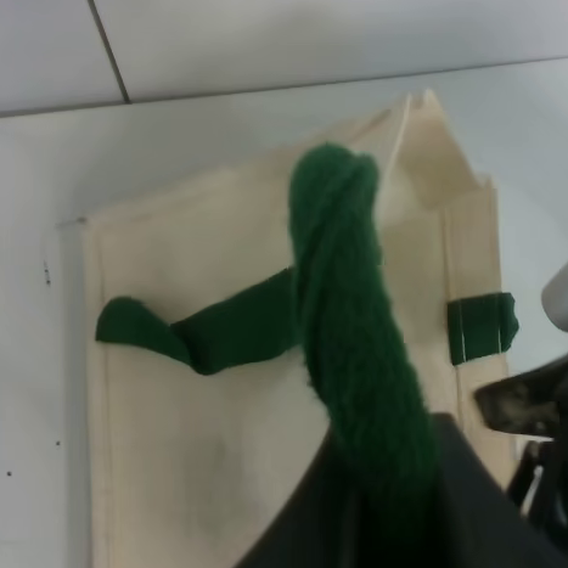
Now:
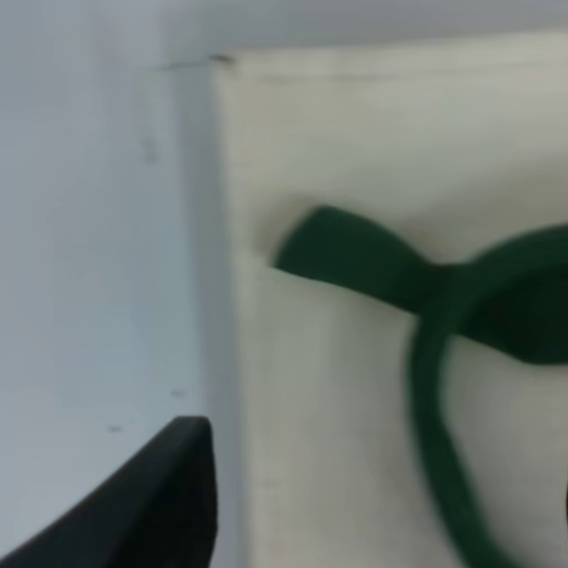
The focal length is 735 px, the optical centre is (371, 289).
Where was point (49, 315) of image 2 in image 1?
out of view
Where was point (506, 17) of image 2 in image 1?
[273, 192]
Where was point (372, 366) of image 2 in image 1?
[199, 413]
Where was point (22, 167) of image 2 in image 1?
out of view
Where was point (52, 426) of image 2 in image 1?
out of view
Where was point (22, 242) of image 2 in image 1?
out of view
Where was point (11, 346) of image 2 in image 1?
out of view
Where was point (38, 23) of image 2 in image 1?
out of view
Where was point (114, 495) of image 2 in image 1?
on the gripper
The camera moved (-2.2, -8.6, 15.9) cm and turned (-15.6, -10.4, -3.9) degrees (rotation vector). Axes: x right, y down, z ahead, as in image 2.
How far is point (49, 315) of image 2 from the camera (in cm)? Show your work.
In image 1: out of view, so can't triangulate
Depth ~ 31.0 cm
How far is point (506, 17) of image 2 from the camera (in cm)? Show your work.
In image 1: (273, 192)
Lens distortion: small
With the camera's turn undone = (273, 192) rotated by (15.6, 10.4, 3.9) degrees = (420, -26)
Shift in x = 420 - 506 = -86 px
Pixels from centre = 420 - 371 = 49 px
Depth = (focal length * move right - pixels from centre * move ahead) / shift = (735 * (-2.2) - 49 * 15.9) / (-86) = (-1617 - 779.1) / (-86) = -2396.1 / (-86) = 27.9 cm
